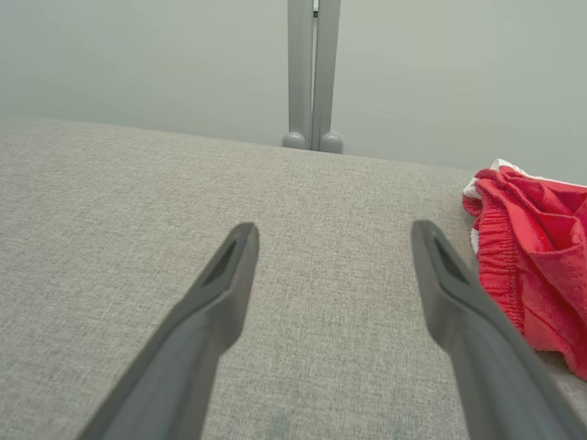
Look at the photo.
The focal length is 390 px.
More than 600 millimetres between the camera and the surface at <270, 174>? no
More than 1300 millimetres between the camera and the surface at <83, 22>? no
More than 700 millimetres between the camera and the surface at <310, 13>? no
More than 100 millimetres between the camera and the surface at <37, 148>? yes
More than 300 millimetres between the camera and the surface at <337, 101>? yes
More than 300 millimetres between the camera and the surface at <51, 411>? no
